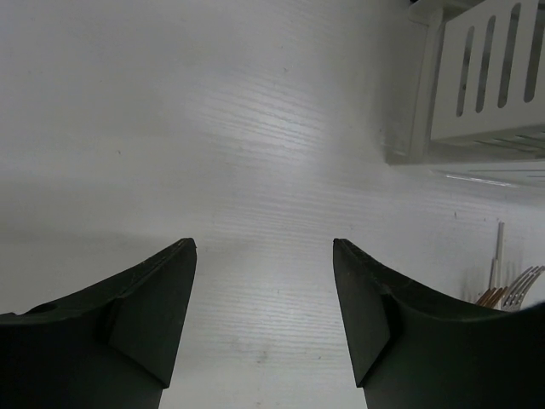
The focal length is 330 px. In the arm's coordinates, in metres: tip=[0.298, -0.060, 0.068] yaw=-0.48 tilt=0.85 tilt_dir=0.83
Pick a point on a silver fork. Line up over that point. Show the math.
Silver fork: pixel (515, 294)
Where the gripper would land: (237, 228)
Error right in the image ≈ 0.241 m
Error up in the image ≈ -0.069 m
Image right, in the arm's axes = (cos(yaw), sin(yaw)) = (cos(-0.48), sin(-0.48)) = (0.887, -0.462)
Image up, in the arm's axes = (-sin(yaw), cos(yaw)) = (0.462, 0.887)
Move = error right × image right + error up × image up = 0.241 × (0.887, -0.462) + (-0.069) × (0.462, 0.887) = (0.182, -0.173) m
New position = tip + move = (0.298, -0.060) + (0.182, -0.173) = (0.480, -0.233) m
Length of the move = √(0.182² + (-0.173)²) = 0.251 m
Lined up already (within 0.02 m)? 0.251 ≥ 0.02, so no
